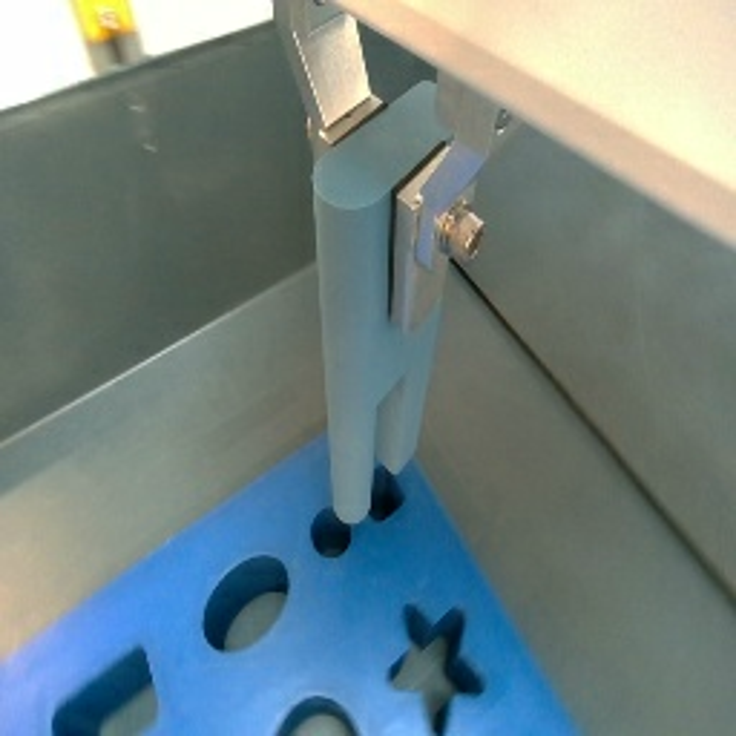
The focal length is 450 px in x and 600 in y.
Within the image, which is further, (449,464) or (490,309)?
(490,309)

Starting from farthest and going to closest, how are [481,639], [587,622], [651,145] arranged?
[587,622], [481,639], [651,145]

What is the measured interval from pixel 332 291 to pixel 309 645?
149 mm

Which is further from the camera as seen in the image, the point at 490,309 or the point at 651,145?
the point at 490,309

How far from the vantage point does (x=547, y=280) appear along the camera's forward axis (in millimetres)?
355

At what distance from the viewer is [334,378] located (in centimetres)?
15.5

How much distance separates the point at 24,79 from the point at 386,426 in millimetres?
288

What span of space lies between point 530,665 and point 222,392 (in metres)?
0.246

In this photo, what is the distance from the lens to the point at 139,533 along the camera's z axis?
292 mm

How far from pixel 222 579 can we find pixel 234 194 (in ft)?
0.705

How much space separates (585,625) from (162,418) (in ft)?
0.999

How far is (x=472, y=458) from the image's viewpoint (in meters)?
0.324

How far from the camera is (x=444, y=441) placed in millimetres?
330

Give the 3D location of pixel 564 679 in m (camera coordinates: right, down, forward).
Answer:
(0.119, 0.136, 0.259)

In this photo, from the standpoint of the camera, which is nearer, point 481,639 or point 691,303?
point 481,639

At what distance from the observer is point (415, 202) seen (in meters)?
0.112

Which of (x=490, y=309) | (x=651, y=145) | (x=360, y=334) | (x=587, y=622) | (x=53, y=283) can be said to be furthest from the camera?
(x=490, y=309)

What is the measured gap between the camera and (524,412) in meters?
0.343

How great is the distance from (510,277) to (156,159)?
27.9 cm

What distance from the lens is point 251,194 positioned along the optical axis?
35.1 cm

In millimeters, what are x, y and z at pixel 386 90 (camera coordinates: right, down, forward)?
(23, -178, 382)

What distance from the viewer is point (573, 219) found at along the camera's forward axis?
342 millimetres

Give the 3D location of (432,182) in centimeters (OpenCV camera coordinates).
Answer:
(1.8, -3.4, 11.1)
